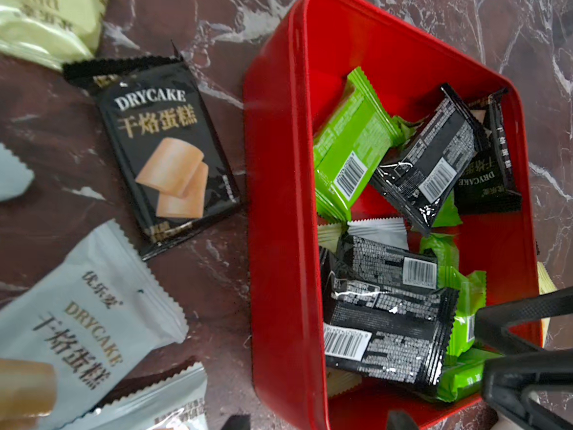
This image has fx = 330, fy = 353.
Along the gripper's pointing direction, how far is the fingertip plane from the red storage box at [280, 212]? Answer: 68 millimeters.
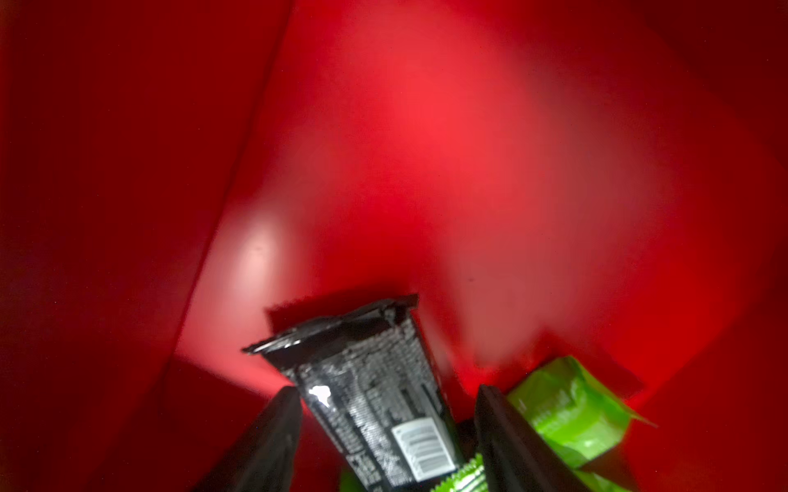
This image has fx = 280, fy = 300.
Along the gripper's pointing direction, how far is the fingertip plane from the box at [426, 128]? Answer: 16 millimeters.
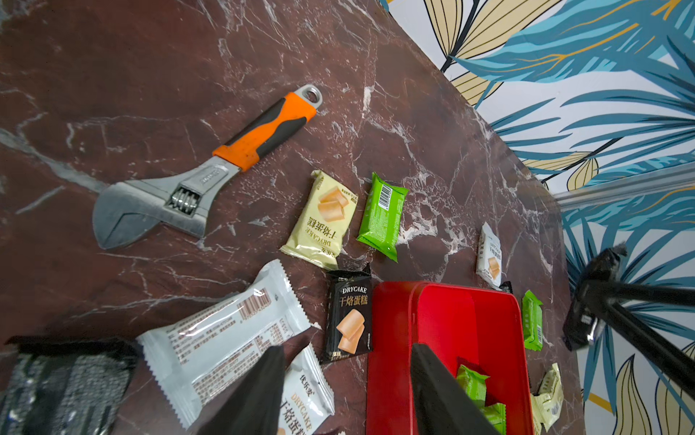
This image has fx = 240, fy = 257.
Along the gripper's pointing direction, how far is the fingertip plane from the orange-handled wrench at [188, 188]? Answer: 93 millimeters.
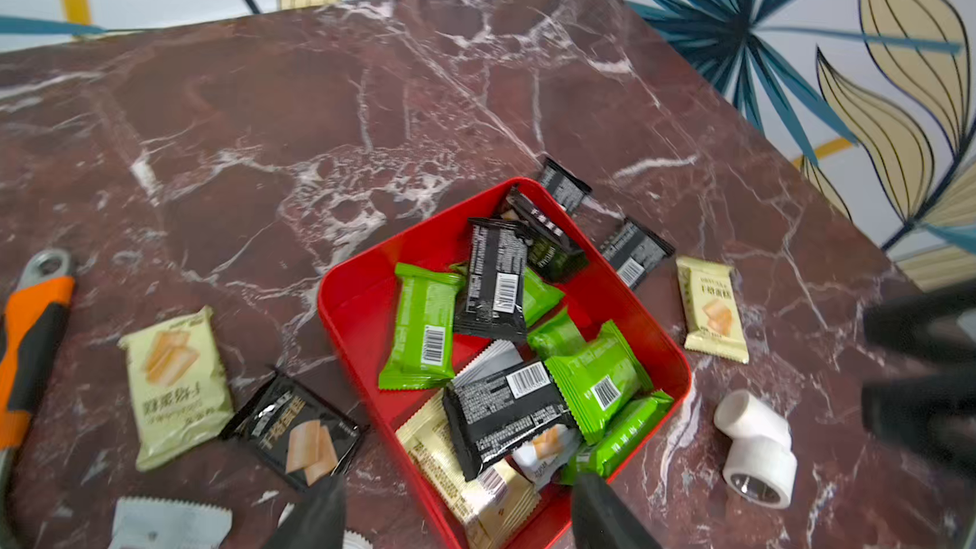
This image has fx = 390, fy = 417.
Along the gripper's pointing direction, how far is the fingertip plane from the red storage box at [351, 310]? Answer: 179 millimeters.
